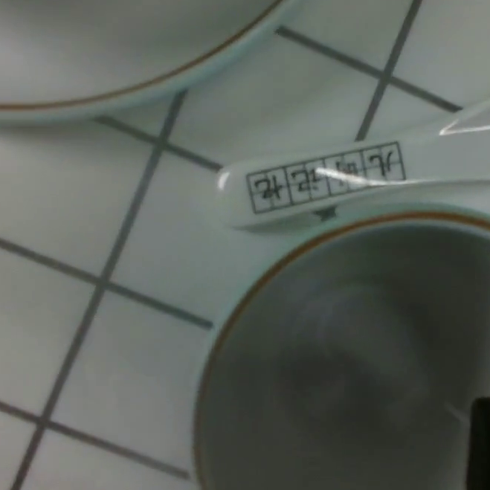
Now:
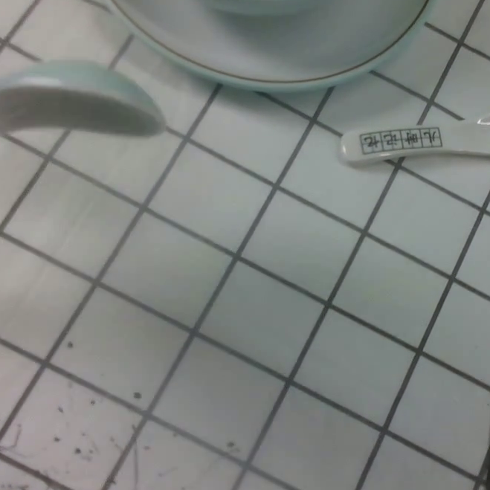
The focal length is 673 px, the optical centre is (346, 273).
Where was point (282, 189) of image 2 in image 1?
[114, 288]
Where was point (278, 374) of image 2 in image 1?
out of view
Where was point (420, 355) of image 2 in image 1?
out of view
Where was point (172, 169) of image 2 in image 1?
out of view
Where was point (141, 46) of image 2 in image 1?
out of view
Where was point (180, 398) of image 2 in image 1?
out of view
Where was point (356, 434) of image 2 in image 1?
out of view
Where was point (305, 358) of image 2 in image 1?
out of view
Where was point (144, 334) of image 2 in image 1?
out of view
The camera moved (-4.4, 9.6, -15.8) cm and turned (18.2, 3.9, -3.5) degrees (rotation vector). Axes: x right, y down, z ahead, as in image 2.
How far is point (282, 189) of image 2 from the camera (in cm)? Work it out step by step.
In image 1: (114, 288)
Lens distortion: small
Without the rotation = (114, 288) rotated by (-18.2, -3.9, 3.5) degrees = (38, 497)
Disparity in y = 497 - 189 = 308 px
Pixels from centre = 497 - 273 = 224 px
Depth = (focal length * move down - pixels from centre * move ahead) / disparity = (673 * 9.6 - 224 * (-15.8)) / 308 = (6460.8 - (-3539.2)) / 308 = 10000 / 308 = 32.5 cm
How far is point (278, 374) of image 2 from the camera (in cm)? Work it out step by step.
In image 1: out of view, so can't triangulate
Estimated depth ≈ 30.3 cm
